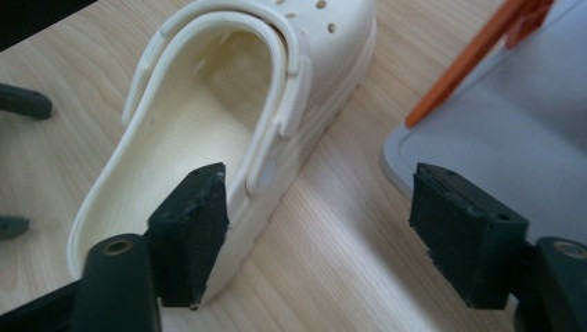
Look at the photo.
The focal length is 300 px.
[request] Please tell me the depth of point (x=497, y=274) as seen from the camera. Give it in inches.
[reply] 3 inches
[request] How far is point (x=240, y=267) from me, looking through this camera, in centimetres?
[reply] 19 centimetres
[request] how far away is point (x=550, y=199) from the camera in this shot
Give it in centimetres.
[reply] 19 centimetres
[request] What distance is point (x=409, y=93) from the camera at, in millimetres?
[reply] 230 millimetres
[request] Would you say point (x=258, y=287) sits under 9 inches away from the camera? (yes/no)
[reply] yes
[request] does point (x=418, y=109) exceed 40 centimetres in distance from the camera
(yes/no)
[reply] no
